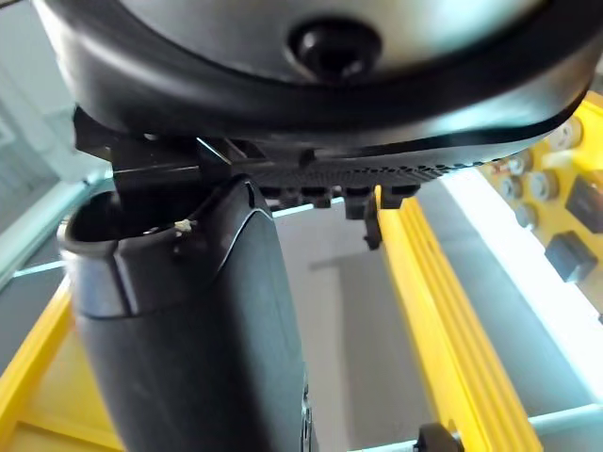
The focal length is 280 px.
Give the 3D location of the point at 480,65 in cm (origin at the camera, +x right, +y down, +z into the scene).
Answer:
(3.0, -2.9, 5.0)

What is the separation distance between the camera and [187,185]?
63mm

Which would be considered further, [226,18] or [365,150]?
[365,150]

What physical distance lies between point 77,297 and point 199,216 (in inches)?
1.02

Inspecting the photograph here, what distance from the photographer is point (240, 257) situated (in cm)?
6.4

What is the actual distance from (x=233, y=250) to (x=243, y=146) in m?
0.026

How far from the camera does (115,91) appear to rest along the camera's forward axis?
5.6cm

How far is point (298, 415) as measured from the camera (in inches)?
3.60

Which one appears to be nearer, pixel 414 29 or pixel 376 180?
pixel 414 29

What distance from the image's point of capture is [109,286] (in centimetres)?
4.9

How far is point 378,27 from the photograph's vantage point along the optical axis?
44 millimetres

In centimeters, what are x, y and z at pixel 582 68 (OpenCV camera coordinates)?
(5.0, -3.0, 5.1)

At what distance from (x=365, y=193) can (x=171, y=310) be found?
0.081 metres

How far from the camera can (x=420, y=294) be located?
0.370 metres

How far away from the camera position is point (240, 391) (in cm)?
6.3

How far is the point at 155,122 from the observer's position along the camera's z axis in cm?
6.0

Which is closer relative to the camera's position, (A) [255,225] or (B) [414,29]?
(B) [414,29]

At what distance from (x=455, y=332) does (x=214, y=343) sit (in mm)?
337

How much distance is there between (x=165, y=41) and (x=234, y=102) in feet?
0.047

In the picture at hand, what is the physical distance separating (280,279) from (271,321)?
1.7cm

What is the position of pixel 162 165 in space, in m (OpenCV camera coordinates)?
(-0.031, -0.014, 0.060)
